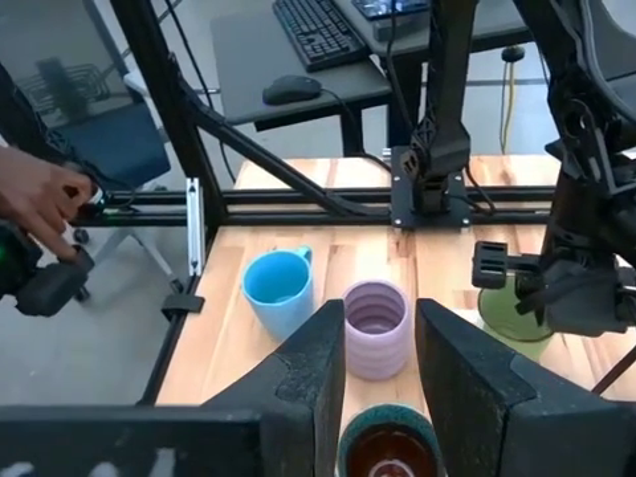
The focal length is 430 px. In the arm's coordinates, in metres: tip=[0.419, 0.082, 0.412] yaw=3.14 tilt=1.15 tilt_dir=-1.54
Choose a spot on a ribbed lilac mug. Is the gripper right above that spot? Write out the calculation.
Ribbed lilac mug: pixel (378, 317)
Spot straight below the gripper: below the picture
Offset right in the picture ≈ 0.004 m
Offset up in the picture ≈ 0.245 m
Picture right, in the arm's axes = (cos(yaw), sin(yaw)) = (cos(3.14), sin(3.14)) = (-1.000, 0.002)
Picture up, in the arm's axes = (-sin(yaw), cos(yaw)) = (-0.002, -1.000)
Move = offset right * picture right + offset up * picture up = 0.004 * (-1.000, 0.002) + 0.245 * (-0.002, -1.000) = (-0.004, -0.245) m
Goal = tip + move = (0.419, 0.082) + (-0.004, -0.245) = (0.415, -0.163) m
Length of the move = sqrt((-0.004)^2 + (-0.245)^2) = 0.245 m
Lined up (within 0.02 m)? 0.245 >= 0.02, so no
